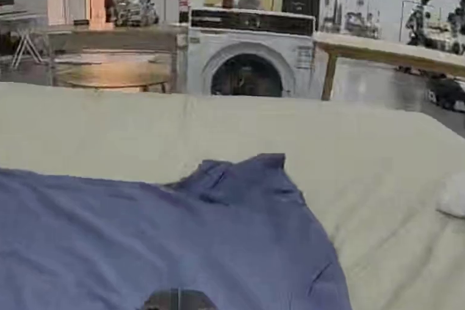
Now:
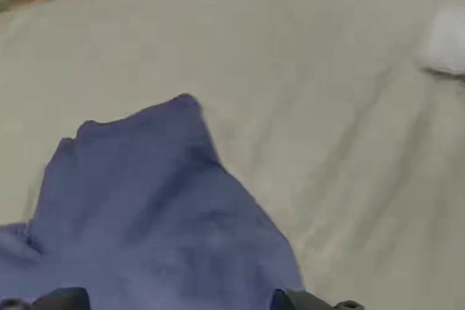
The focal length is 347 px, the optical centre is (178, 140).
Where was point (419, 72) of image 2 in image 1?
[436, 211]
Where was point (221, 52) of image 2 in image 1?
[296, 175]
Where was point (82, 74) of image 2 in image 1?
[187, 164]
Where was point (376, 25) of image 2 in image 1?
[406, 175]
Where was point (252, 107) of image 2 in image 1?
[321, 216]
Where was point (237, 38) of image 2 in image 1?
[307, 167]
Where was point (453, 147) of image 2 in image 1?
[450, 259]
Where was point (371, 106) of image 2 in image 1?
[399, 228]
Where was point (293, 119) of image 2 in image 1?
[349, 228]
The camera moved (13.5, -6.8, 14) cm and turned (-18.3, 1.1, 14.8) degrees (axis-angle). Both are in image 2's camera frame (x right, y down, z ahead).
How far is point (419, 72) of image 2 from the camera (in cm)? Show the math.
Match in image 1: (436, 211)
Lens distortion: too large to triangulate
Depth ≈ 36.1 cm
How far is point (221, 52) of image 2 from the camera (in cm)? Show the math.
Match in image 1: (296, 175)
Lens distortion: too large to triangulate
Depth ≈ 47.7 cm
